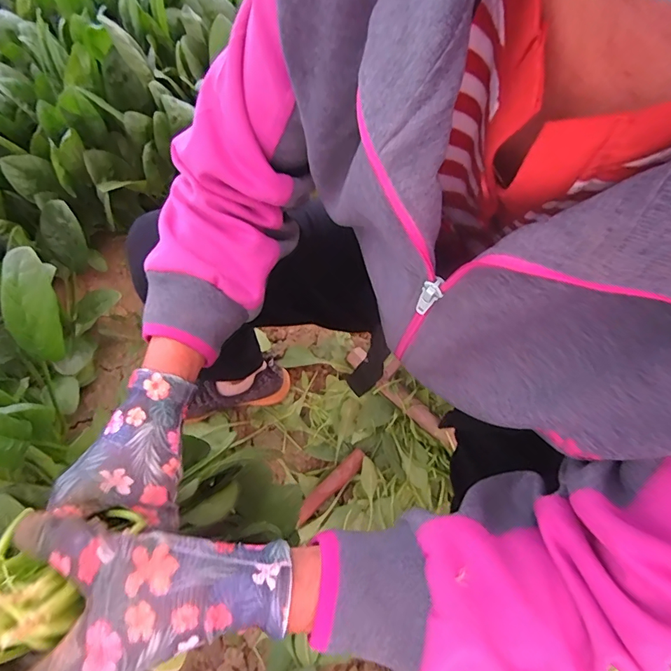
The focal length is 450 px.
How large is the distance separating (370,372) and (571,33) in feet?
1.28

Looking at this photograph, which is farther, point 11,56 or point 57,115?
point 11,56

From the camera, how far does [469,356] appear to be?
26.5 centimetres

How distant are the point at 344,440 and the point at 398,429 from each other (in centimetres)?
9.2

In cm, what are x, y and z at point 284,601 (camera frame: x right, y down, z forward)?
(-2.6, 13.6, 23.1)

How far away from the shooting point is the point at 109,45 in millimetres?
687

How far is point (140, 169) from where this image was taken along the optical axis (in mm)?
766

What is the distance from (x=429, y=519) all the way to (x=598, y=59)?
0.23 m

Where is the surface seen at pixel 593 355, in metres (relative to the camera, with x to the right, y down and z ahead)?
(0.117, 0.009, 0.204)

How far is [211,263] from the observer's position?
340 mm

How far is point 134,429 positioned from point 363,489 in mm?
483

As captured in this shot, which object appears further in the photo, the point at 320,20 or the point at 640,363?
the point at 320,20

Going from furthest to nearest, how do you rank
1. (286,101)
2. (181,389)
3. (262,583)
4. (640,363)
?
(181,389) > (286,101) > (262,583) > (640,363)

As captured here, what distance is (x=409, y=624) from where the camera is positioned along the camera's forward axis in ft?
0.76

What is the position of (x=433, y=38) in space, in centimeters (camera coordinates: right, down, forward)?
(3.3, -10.0, 15.2)

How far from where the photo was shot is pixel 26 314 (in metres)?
0.56

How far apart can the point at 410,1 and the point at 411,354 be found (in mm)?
195

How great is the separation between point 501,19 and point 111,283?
2.915ft

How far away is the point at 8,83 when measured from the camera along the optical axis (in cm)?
70.6

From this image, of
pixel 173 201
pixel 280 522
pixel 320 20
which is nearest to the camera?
pixel 320 20

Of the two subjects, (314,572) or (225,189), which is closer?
(314,572)

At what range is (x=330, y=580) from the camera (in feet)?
0.78

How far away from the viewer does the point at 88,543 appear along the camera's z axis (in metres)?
0.22
